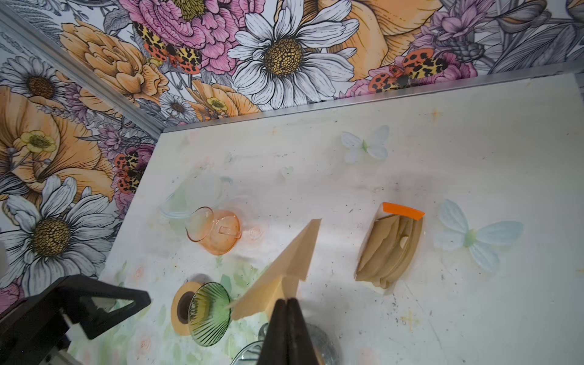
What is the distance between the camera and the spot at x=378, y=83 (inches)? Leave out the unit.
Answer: 19.4
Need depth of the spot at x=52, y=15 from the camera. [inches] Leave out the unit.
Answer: 19.7
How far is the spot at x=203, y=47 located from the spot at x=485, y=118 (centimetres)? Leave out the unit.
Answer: 62.1
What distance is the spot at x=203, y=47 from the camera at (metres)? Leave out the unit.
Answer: 0.497
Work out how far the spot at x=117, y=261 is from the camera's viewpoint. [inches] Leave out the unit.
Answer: 25.3
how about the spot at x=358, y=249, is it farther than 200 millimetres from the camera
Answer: yep
